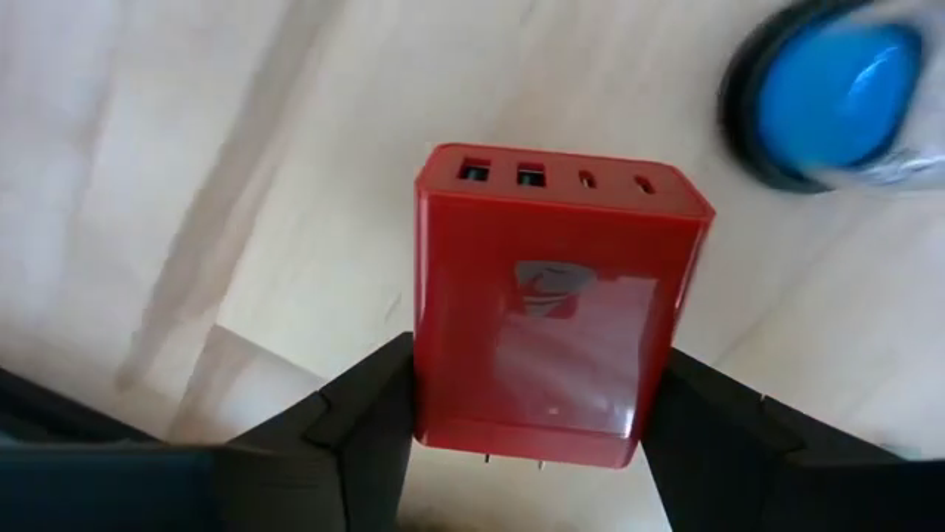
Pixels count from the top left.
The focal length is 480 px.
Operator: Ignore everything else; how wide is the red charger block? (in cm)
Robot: about 4.2 centimetres
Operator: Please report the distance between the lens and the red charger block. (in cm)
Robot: about 7.9 centimetres
